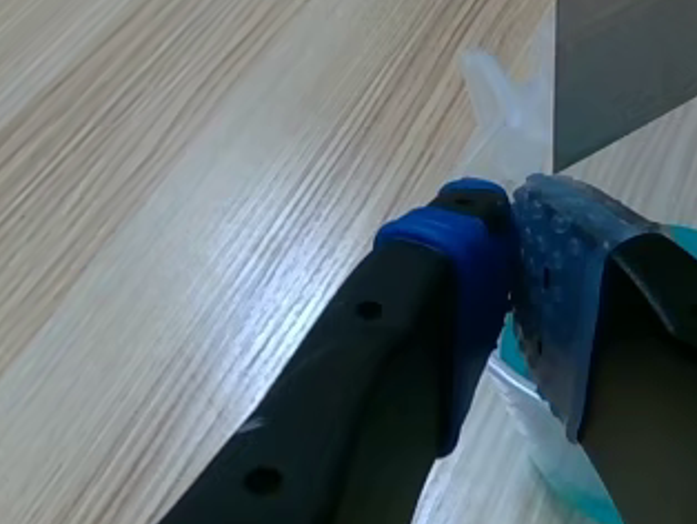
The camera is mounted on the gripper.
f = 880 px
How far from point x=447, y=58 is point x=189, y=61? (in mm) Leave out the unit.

104

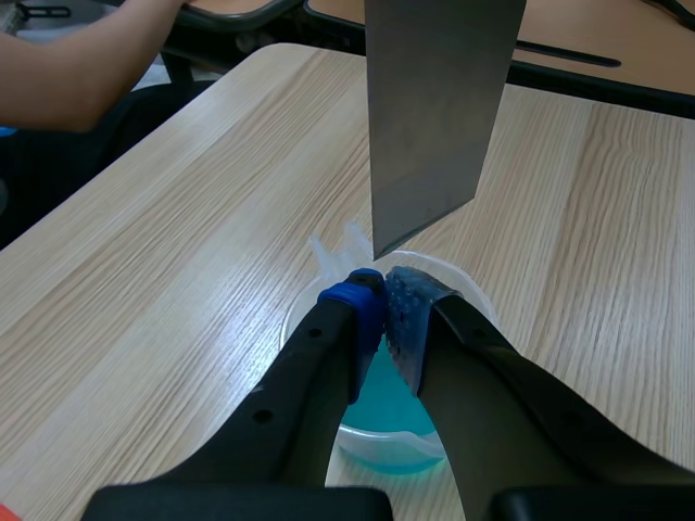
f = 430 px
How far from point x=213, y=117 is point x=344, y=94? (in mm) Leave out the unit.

142

